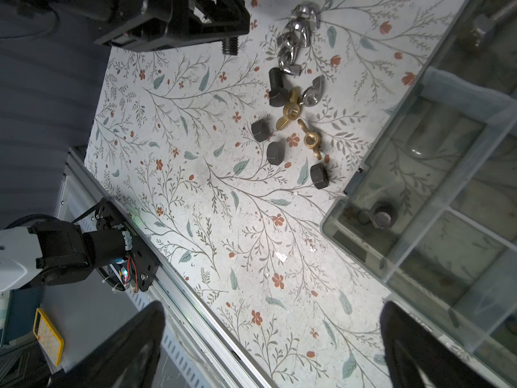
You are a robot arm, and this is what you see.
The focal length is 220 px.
(1) Does the black bolt appear to the left or to the right of the black screw in the frame?
[1] left
[2] right
Solution: 2
(2) Based on this camera view, which vertical direction (down or up) increases the gripper's clearance from the black screw?
[1] down
[2] up
Solution: 1
(3) Does a forward translation of 40 centimeters carry the gripper's fingertips past the point level with the black screw?
[1] No
[2] Yes
Solution: 2
